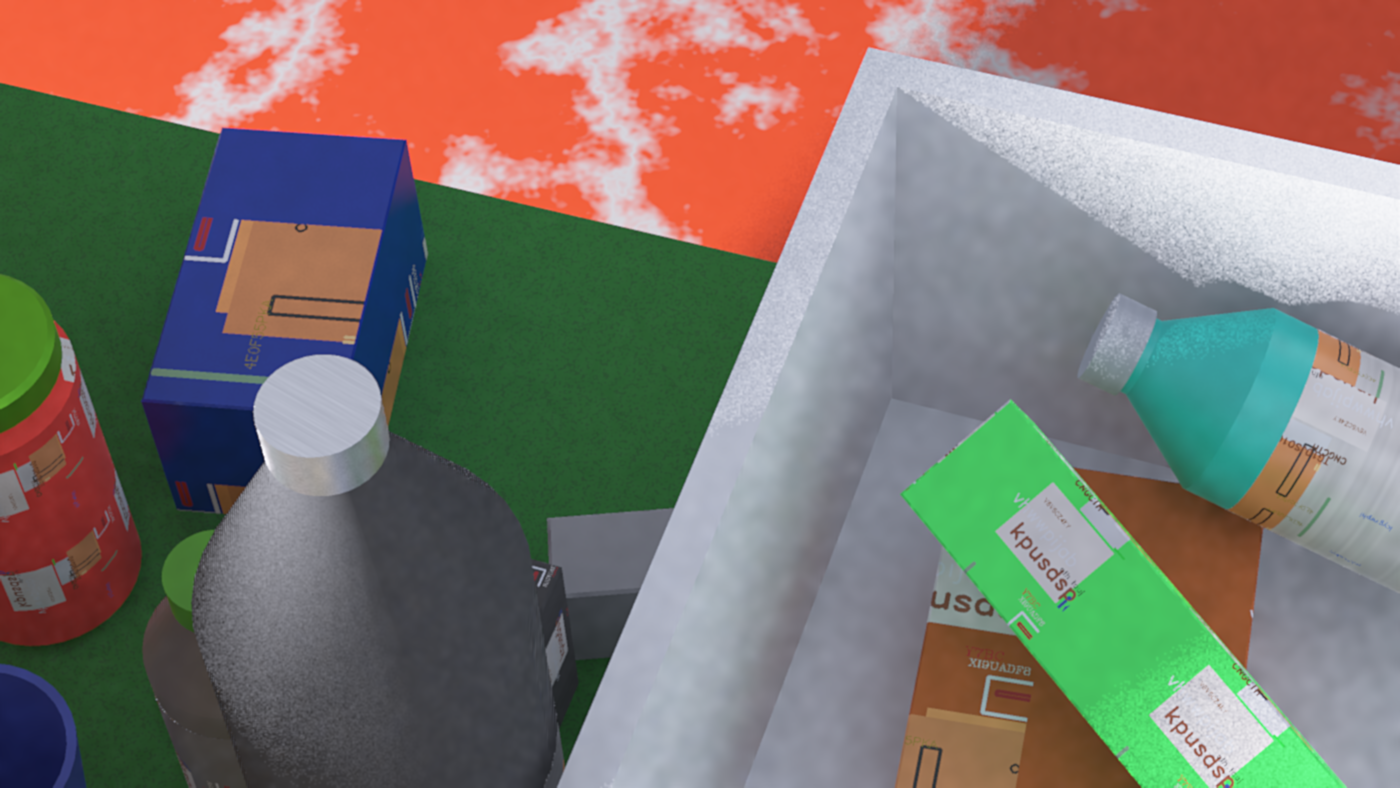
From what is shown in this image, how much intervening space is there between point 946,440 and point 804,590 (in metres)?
0.096

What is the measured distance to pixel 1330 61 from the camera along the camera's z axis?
2.059 m

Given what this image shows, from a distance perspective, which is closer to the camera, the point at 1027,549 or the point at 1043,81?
the point at 1027,549

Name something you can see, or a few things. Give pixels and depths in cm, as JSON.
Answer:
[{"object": "bottle", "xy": [1267, 423], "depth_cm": 89.8}]

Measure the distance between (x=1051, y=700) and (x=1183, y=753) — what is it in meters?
0.070

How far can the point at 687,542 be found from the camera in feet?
2.717

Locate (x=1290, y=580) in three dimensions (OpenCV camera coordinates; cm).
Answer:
(20.4, 6.5, 100.9)

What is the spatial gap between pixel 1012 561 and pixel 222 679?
0.258m

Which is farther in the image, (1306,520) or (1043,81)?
(1043,81)

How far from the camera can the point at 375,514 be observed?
70.0 centimetres

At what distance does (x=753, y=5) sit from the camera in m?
2.115

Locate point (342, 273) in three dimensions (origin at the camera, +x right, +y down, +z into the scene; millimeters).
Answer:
(-126, -42, 1025)

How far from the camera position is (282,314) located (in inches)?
39.97

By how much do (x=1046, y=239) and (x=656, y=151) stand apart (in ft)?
3.571

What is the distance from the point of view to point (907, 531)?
102.8 cm

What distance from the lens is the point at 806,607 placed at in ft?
3.280

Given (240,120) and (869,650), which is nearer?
(869,650)

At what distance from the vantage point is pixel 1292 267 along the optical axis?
933 mm
